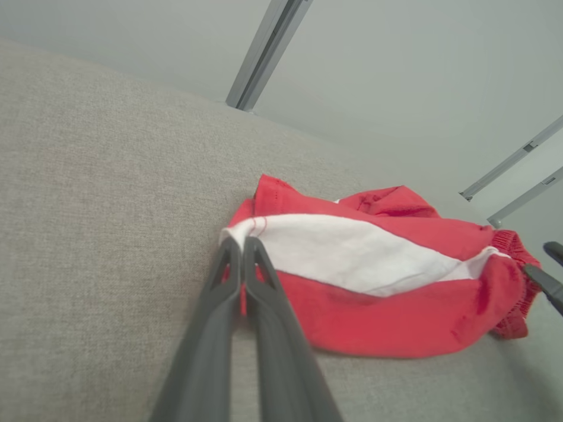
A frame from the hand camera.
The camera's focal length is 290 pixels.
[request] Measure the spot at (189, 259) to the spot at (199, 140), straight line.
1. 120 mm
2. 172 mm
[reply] 1.
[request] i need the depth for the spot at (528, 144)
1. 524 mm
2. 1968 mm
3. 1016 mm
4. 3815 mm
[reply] 3.
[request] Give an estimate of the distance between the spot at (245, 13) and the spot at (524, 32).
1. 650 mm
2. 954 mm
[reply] 1.
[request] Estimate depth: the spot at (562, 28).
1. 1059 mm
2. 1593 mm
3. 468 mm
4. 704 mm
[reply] 4.
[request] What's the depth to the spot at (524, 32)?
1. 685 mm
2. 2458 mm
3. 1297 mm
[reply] 1.
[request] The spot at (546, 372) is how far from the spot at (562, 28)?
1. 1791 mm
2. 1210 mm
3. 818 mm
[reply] 3.
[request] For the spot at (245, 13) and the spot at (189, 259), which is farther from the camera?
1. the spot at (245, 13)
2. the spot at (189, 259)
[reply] 1.
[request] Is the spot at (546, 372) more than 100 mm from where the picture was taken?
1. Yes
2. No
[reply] 1.
